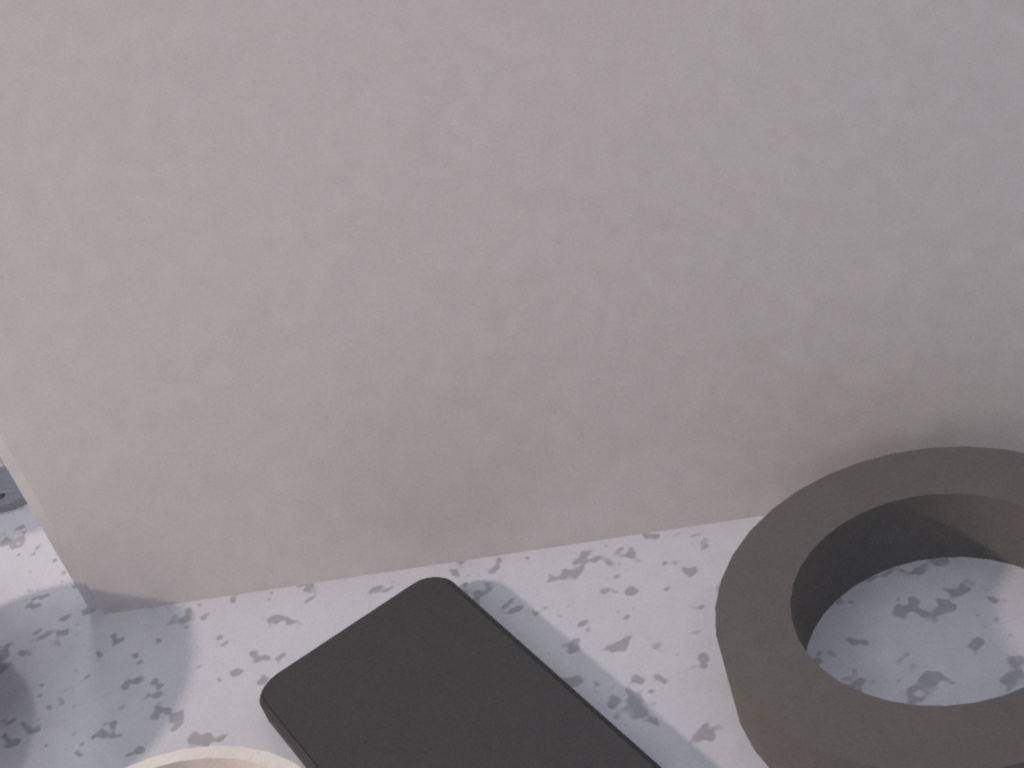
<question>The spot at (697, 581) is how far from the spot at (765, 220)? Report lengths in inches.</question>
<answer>4.4 inches</answer>
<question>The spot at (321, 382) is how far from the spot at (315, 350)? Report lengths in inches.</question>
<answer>0.5 inches</answer>
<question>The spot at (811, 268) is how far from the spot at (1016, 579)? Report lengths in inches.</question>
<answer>4.0 inches</answer>
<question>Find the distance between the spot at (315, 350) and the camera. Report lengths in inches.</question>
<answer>17.6 inches</answer>
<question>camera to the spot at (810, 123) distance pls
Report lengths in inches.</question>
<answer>15.5 inches</answer>
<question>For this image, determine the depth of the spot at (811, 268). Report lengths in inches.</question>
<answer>16.5 inches</answer>
